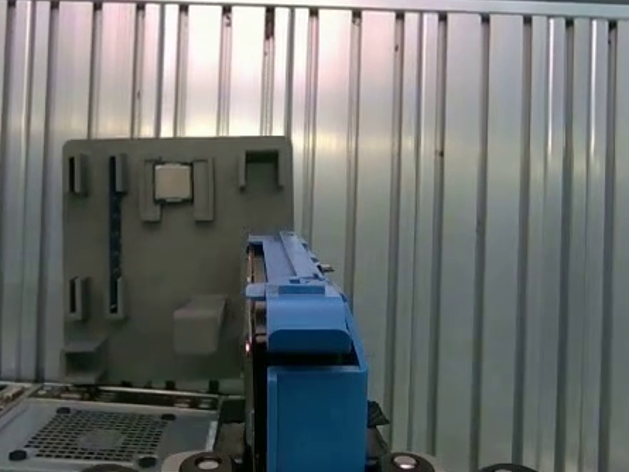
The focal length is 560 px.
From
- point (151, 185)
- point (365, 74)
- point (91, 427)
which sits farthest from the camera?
point (365, 74)

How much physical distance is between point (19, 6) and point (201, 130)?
8.11 inches

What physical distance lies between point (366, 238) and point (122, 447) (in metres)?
0.272

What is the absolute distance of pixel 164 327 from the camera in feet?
1.629

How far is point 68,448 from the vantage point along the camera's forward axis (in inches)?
14.11

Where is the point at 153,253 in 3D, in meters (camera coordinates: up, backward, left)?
(-0.016, -0.493, 0.144)

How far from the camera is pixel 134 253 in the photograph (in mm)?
491

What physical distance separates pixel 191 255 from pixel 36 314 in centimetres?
15.4

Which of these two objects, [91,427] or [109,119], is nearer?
[91,427]

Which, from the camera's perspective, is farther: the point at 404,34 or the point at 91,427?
the point at 404,34

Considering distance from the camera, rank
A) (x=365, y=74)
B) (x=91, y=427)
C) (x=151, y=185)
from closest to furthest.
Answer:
1. (x=91, y=427)
2. (x=151, y=185)
3. (x=365, y=74)

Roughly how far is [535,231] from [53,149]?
45.1cm

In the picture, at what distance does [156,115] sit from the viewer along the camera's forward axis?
499 mm

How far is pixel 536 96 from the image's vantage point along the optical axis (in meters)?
0.534

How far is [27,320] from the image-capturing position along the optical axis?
49.2 centimetres

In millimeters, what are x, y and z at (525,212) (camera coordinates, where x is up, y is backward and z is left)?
(22, -538, -194)

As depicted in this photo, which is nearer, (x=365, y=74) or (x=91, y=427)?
(x=91, y=427)

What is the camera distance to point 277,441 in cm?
11.8

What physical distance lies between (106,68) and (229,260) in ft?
0.689

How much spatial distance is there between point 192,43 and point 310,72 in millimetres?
112

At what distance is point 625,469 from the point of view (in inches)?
21.71

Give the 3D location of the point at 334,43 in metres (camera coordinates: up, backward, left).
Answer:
(0.178, -0.514, -0.018)

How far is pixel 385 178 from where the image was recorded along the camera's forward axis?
1.714 feet
